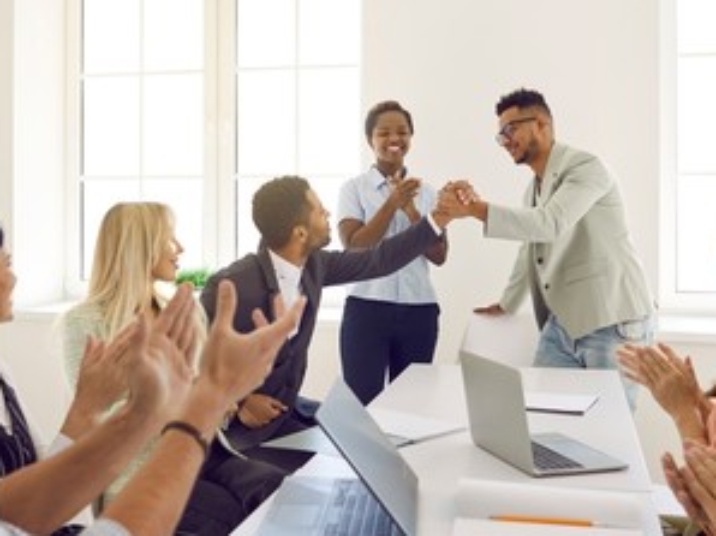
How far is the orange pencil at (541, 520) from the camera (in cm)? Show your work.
Edge pixels: (490, 517), (594, 523)
Actual size across the view ≈ 14.6 cm
Apparent size = √((594 − 490)² + (523 − 517)²) = 104 px
Focal length ≈ 1080 px
Depth = focal length × actual size ÷ apparent size = 1080 × 14.6 ÷ 104 = 151.6 cm
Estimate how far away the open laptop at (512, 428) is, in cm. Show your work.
Edge pixels: (462, 351), (603, 473)
Actual size across the view ≈ 32.8 cm
Apparent size = √((603 − 462)² + (473 − 351)²) = 186 px
Depth = focal length × actual size ÷ apparent size = 1080 × 32.8 ÷ 186 = 190.5 cm
